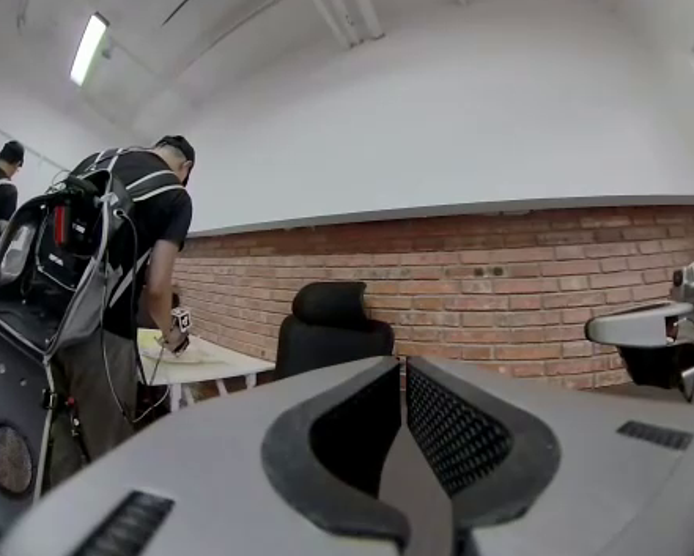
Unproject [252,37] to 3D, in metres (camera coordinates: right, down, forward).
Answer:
(-0.999, -2.056, 1.482)

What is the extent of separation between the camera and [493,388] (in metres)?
0.069

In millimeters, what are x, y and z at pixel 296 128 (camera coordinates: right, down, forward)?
(-335, -863, 1254)

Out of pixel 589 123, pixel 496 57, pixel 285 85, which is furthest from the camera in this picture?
pixel 285 85

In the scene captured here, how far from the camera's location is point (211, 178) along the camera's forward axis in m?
1.611

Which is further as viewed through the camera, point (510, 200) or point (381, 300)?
point (381, 300)

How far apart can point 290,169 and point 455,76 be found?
0.985 metres

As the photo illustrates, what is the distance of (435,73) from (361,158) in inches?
24.63

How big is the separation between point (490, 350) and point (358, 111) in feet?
4.160

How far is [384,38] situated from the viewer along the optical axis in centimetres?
110.0

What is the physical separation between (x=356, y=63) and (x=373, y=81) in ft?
0.975

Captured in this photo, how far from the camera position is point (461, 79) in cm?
79.5

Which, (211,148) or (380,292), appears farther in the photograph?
(211,148)

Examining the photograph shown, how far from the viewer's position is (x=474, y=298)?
80.0 cm

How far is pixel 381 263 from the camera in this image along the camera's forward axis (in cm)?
100.4

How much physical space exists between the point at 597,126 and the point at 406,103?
87.4cm

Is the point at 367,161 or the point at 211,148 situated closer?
the point at 367,161

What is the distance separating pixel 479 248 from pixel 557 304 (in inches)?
14.44

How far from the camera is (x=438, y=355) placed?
0.835 meters

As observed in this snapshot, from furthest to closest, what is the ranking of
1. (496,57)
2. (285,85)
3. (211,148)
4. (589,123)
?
1. (211,148)
2. (285,85)
3. (496,57)
4. (589,123)

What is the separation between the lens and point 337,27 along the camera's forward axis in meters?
1.088

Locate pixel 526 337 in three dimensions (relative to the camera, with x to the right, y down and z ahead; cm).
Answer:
(61.2, 23.9, 69.0)

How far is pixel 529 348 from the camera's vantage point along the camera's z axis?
67.9 cm
